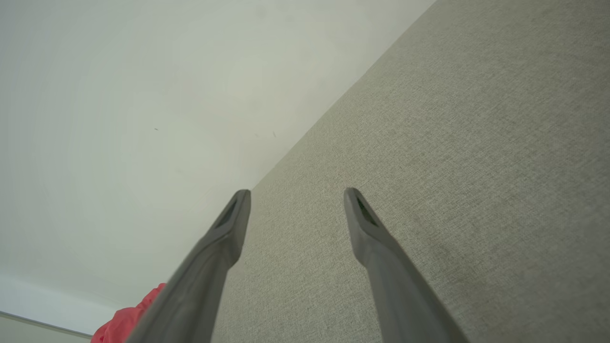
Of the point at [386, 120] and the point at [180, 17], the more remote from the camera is the point at [180, 17].
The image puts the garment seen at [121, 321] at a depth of 0.456 m.
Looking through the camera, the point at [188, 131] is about 0.625 m away.
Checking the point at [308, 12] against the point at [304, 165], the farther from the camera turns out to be the point at [308, 12].
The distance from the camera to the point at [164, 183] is 0.706 m.
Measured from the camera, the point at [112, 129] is 0.603 m away.
